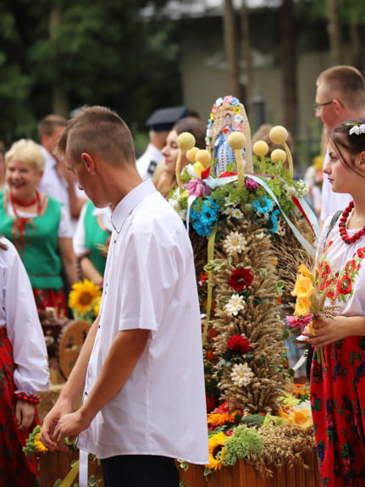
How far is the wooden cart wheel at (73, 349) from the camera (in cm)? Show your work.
Endpoints: (85, 321), (62, 376)
Physical span ≈ 40.9 cm
Span in pixels = √((85 - 62)² + (376 - 321)²) = 60 px
Focal length ≈ 1810 px
Distance from the camera = focal length · physical span / span in pixels = 1810 · 40.9 / 60 = 1233.8 cm
